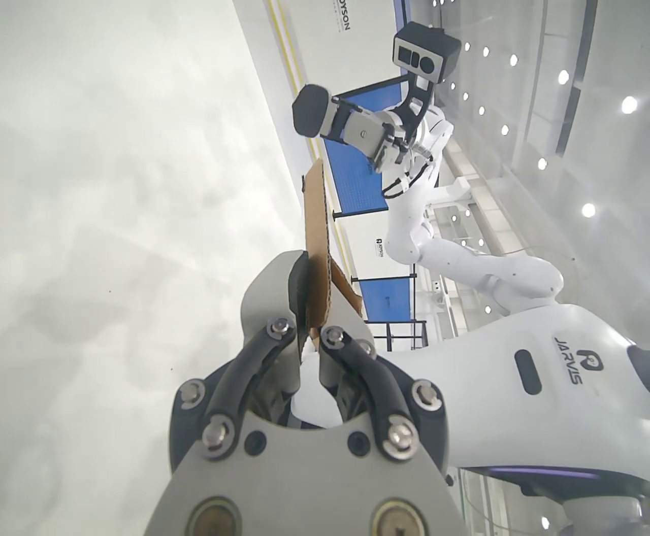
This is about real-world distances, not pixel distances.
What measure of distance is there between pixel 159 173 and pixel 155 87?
10.7 centimetres

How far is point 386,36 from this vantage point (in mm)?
2156

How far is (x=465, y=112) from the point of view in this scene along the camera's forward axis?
5467 mm

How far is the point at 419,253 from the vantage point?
594 millimetres

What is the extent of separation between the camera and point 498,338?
0.407 metres

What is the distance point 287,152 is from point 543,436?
2.419m

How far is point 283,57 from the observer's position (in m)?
2.299

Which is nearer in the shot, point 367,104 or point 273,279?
point 273,279

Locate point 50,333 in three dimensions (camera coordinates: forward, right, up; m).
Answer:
(0.170, -0.197, -0.046)

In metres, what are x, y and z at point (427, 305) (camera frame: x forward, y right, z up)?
(5.204, 2.512, -0.720)

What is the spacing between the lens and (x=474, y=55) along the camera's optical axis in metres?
4.636

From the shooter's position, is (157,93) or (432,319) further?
(432,319)

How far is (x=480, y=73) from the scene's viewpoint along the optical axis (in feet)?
15.223

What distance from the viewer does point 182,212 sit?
31.0 cm

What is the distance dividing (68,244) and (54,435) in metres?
0.147

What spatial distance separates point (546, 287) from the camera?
1.519 ft

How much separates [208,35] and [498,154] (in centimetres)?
625.5

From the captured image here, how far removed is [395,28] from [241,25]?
145.9 cm

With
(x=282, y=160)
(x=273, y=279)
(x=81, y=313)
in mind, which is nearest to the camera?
(x=273, y=279)

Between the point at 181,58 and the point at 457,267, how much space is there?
648mm

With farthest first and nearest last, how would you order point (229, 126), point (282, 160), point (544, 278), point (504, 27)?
point (504, 27) → point (282, 160) → point (544, 278) → point (229, 126)

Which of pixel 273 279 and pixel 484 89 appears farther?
pixel 484 89

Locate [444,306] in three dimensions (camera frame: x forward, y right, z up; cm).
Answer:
(512.1, 283.9, -73.3)
